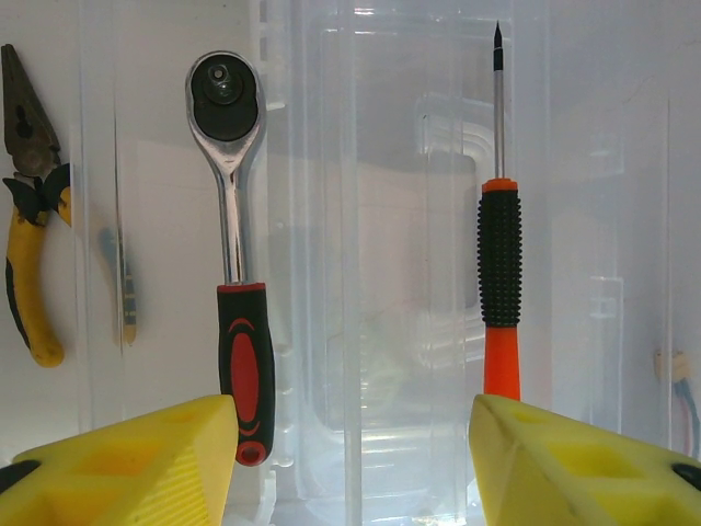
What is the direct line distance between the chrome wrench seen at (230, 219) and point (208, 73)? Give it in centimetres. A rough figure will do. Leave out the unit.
5
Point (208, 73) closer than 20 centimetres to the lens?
Yes.
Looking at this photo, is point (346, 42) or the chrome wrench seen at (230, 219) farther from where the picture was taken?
point (346, 42)
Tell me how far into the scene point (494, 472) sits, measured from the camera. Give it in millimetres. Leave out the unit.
81
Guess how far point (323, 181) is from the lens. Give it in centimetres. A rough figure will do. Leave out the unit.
24
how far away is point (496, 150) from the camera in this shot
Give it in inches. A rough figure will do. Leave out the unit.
10
